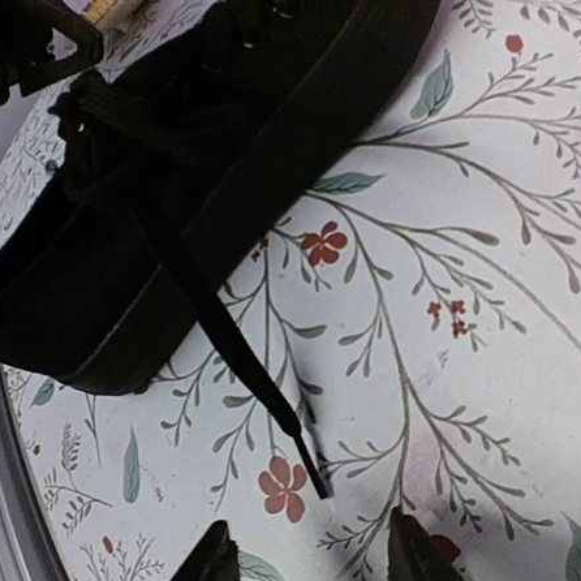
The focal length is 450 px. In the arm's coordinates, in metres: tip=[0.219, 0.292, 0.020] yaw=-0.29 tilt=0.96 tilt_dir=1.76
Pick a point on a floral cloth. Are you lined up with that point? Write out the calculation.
Floral cloth: pixel (482, 305)
Spot straight below the gripper: (345, 529)
Error right in the image ~ 0.042 m
Error up in the image ~ 0.053 m
Image right, in the arm's axes = (cos(yaw), sin(yaw)) = (cos(-0.29), sin(-0.29)) = (0.958, -0.286)
Image up, in the arm's axes = (-sin(yaw), cos(yaw)) = (0.286, 0.958)
Move = error right * image right + error up * image up = 0.042 * (0.958, -0.286) + 0.053 * (0.286, 0.958) = (0.055, 0.039) m
Goal = tip + move = (0.219, 0.292) + (0.055, 0.039) = (0.274, 0.331) m
Length of the move = sqrt(0.055**2 + 0.039**2) = 0.067 m
Lined up (within 0.02 m)? 0.067 >= 0.02, so no
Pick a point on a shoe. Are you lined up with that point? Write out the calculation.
Shoe: pixel (120, 298)
Spot straight below the gripper: (345, 529)
Error right in the image ~ -0.060 m
Error up in the image ~ 0.070 m
Image right, in the arm's axes = (cos(yaw), sin(yaw)) = (cos(-0.29), sin(-0.29)) = (0.958, -0.286)
Image up, in the arm's axes = (-sin(yaw), cos(yaw)) = (0.286, 0.958)
Move = error right * image right + error up * image up = -0.060 * (0.958, -0.286) + 0.070 * (0.286, 0.958) = (-0.037, 0.084) m
Goal = tip + move = (0.219, 0.292) + (-0.037, 0.084) = (0.182, 0.376) m
Length of the move = sqrt((-0.037)**2 + 0.084**2) = 0.092 m
Lined up (within 0.02 m)? 0.092 >= 0.02, so no
